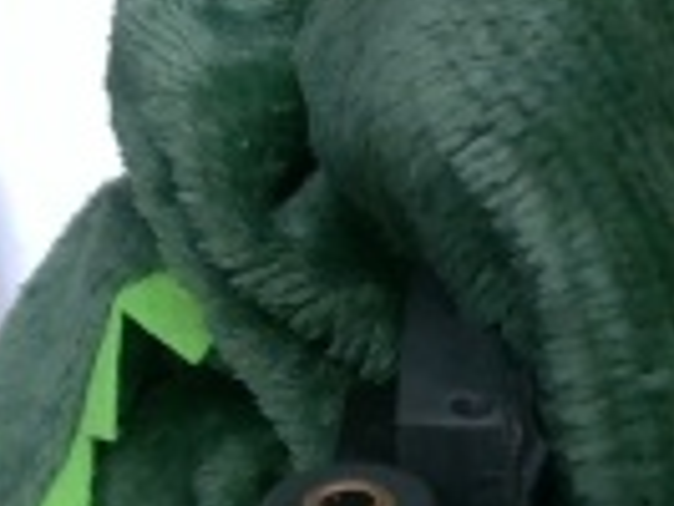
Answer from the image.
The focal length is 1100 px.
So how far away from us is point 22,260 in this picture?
0.219 meters
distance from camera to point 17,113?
0.229 meters
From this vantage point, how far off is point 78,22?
0.234 meters
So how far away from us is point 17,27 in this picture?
0.235 meters
